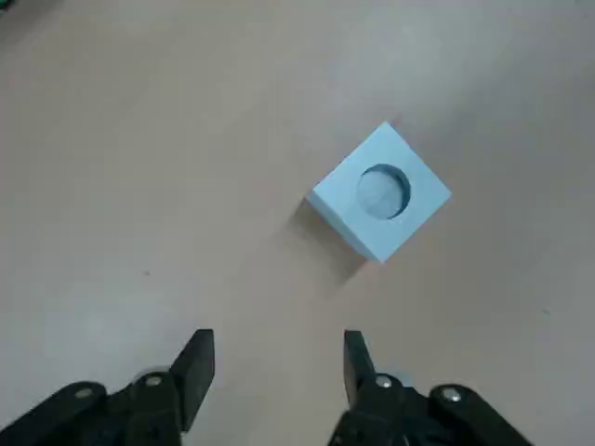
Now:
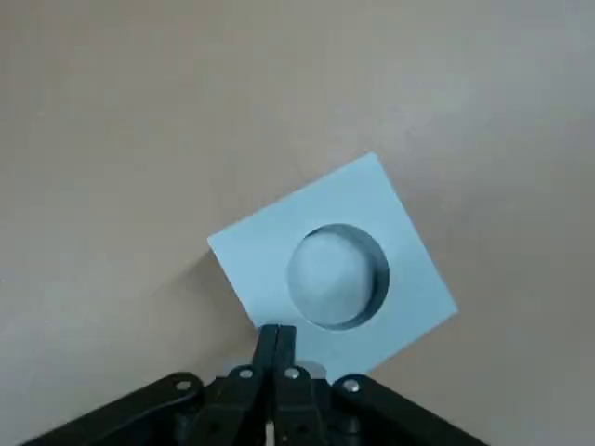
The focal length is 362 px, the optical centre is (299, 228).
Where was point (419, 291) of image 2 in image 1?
[429, 188]
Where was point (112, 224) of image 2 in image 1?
[244, 198]
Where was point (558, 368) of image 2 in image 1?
[539, 220]
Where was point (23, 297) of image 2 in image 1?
[210, 250]
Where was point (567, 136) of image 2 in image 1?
[520, 60]
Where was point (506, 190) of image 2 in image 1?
[481, 111]
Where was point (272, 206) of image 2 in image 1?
[341, 164]
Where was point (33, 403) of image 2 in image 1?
[233, 304]
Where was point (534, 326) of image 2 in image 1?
[518, 197]
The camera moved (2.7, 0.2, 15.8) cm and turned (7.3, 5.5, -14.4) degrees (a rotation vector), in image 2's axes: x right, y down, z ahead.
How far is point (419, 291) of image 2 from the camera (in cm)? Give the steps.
Same point in image 1: (429, 188)
Lens distortion: small
With the camera's turn undone = (429, 188) rotated by (-7.3, -5.5, 14.4) degrees = (391, 263)
Disparity in x = 391 - 419 = -28 px
Pixels from centre = 391 - 299 = 92 px
Depth = (focal length * move right - pixels from centre * move ahead) / disparity = (362 * 2.7 - 92 * 15.8) / (-28) = (977.4 - 1453.6) / (-28) = -476.2 / (-28) = 17.0 cm
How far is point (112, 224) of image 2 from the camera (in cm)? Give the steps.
Same point in image 1: (244, 198)
Lens distortion: small
With the camera's turn undone = (244, 198) rotated by (-7.3, -5.5, 14.4) degrees = (212, 226)
Disparity in x = 212 - 112 = 100 px
Pixels from centre = 212 - 299 = -87 px
Depth = (focal length * move right - pixels from centre * move ahead) / disparity = (362 * 2.7 - (-87) * 15.8) / 100 = (977.4 - (-1374.6)) / 100 = 2352 / 100 = 23.5 cm
